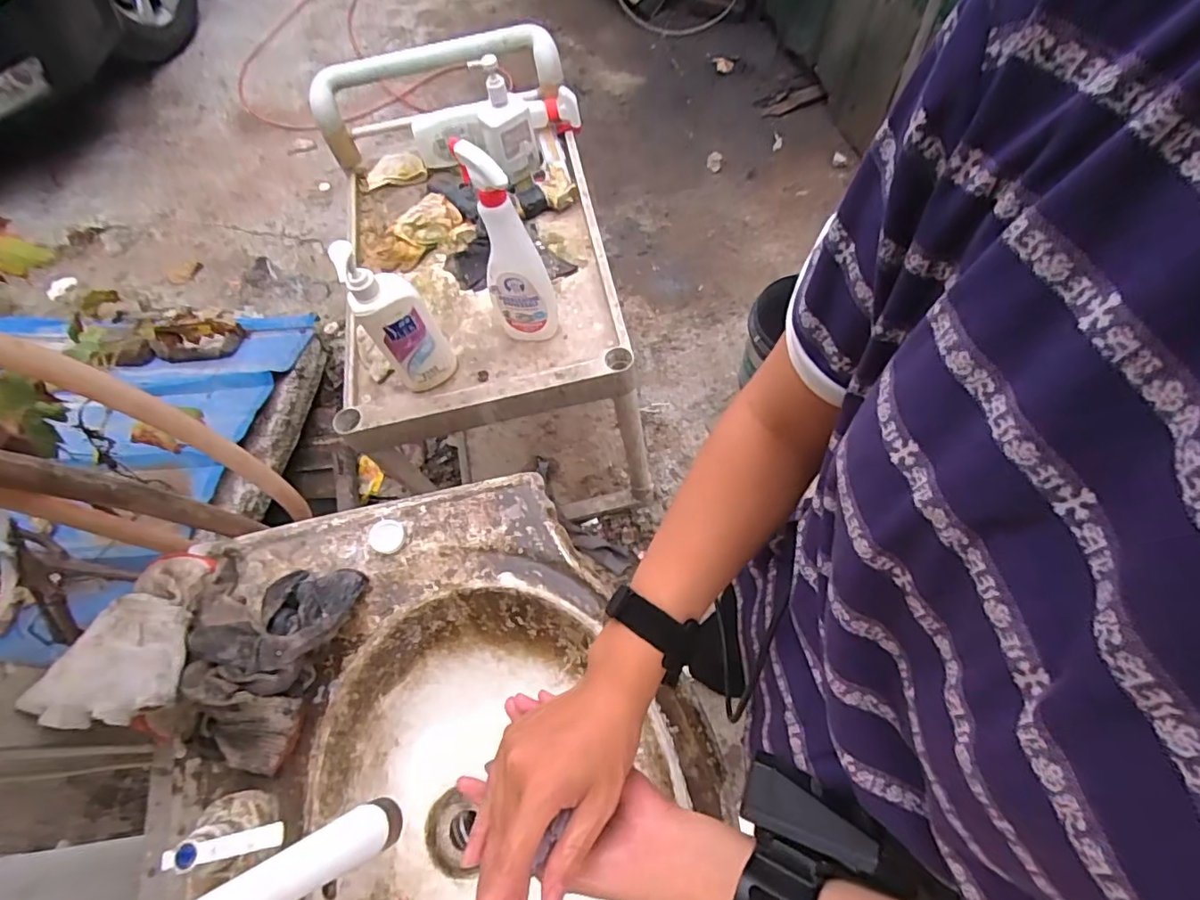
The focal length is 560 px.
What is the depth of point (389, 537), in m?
0.545
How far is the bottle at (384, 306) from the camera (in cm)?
75.5
